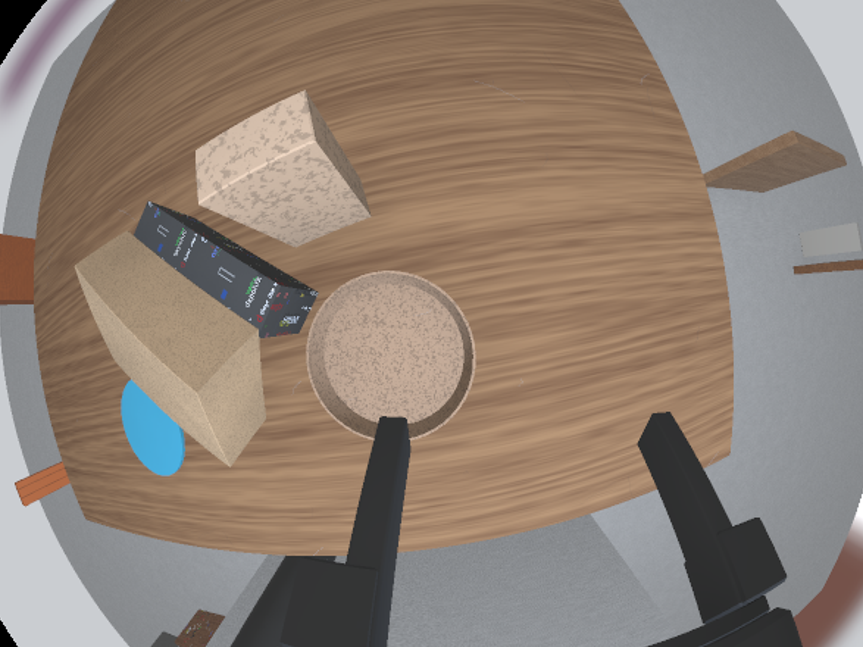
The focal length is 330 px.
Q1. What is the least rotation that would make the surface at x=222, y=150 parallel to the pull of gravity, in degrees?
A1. 90°

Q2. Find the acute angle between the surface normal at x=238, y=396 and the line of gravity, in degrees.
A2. 90°

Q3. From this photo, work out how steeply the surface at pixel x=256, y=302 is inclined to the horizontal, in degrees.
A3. 0°

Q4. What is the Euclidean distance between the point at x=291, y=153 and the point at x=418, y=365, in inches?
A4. 6 inches

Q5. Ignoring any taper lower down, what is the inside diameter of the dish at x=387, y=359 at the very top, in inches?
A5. 4 inches

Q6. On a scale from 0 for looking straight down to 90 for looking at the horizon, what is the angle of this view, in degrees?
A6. 3°

